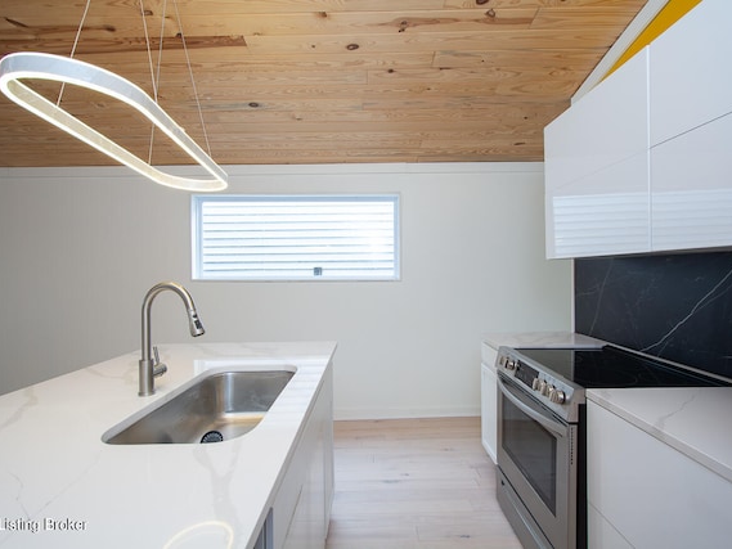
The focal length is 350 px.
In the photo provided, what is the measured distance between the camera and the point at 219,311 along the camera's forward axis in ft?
9.91

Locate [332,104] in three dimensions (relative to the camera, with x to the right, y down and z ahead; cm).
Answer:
(-23, -114, 235)

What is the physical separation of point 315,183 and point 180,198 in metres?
1.17

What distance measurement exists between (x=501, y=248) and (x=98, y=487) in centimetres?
300

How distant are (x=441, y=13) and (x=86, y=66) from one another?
1672 millimetres

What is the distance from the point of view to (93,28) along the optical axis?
1.78 m

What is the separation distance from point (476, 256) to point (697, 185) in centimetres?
194

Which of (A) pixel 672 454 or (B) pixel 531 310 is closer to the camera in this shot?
(A) pixel 672 454

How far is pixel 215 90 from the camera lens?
7.22 ft

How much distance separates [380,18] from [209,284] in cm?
235

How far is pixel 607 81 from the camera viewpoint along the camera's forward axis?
1510 millimetres

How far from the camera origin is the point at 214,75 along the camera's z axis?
210cm

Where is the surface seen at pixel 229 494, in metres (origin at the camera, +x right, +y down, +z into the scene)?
(-0.24, 0.38, 0.61)

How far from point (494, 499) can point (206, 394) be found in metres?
1.64

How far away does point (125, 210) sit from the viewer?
2.98 metres

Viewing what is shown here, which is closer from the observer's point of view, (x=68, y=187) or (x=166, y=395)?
(x=166, y=395)

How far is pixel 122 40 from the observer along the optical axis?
1.85 m

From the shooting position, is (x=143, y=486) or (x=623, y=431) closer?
(x=143, y=486)

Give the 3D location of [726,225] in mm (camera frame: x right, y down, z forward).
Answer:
(1036, -141, 1040)

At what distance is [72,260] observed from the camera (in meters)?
2.98

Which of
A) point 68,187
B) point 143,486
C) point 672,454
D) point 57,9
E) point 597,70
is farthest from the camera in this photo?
point 68,187

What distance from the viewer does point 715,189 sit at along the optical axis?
3.48 ft

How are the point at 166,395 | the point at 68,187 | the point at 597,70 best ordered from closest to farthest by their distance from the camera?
1. the point at 166,395
2. the point at 597,70
3. the point at 68,187
